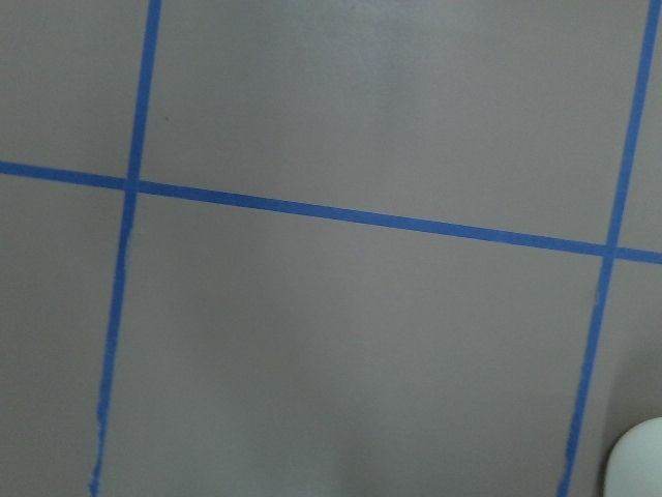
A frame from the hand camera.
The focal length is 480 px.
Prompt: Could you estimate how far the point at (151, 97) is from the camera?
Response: About 38.3 centimetres.

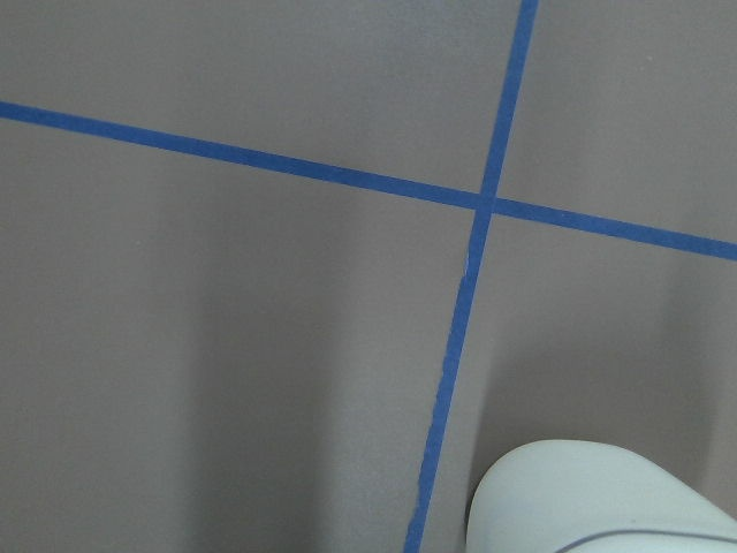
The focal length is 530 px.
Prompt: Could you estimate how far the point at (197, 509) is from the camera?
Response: About 34.5 centimetres.

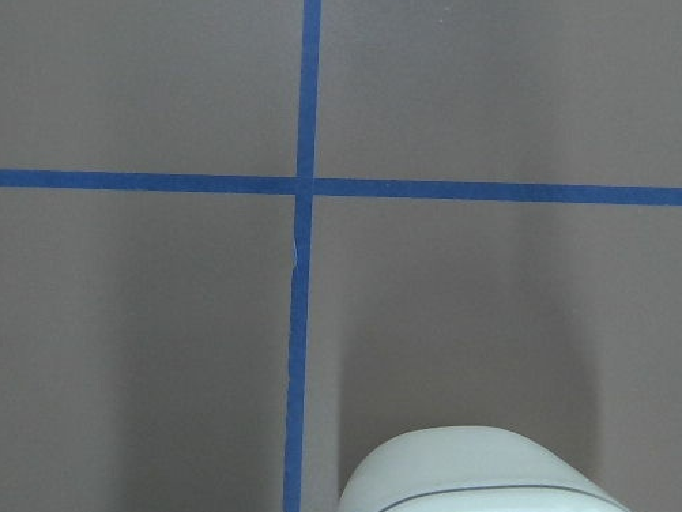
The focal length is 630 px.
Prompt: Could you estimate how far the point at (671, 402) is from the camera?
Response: About 34.7 centimetres.

